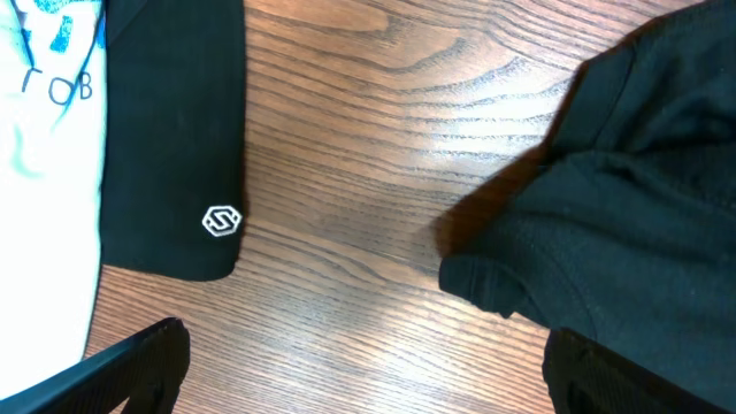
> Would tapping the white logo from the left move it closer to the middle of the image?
yes
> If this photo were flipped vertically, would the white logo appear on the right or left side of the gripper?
left
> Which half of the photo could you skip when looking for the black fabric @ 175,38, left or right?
right
